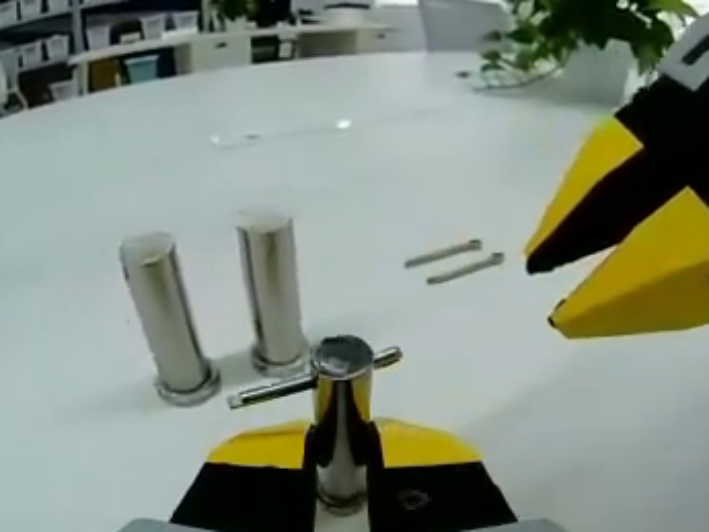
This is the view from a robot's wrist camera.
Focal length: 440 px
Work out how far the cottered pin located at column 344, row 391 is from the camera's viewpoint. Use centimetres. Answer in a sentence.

Along the camera's viewing axis, the cottered pin located at column 344, row 391 is 9.3 cm out.

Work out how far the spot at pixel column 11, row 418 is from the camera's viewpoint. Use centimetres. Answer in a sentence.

Along the camera's viewing axis, the spot at pixel column 11, row 418 is 13.2 cm out.

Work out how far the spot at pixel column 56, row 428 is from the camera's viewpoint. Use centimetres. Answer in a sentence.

Along the camera's viewing axis, the spot at pixel column 56, row 428 is 13.3 cm out.

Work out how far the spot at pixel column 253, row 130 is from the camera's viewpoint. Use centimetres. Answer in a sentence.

Along the camera's viewing axis, the spot at pixel column 253, row 130 is 45.6 cm out.

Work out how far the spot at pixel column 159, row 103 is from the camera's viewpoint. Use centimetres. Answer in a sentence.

Along the camera's viewing axis, the spot at pixel column 159, row 103 is 61.0 cm out.

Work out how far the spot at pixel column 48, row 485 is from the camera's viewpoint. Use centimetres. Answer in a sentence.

Along the camera's viewing axis, the spot at pixel column 48, row 485 is 11.2 cm out.

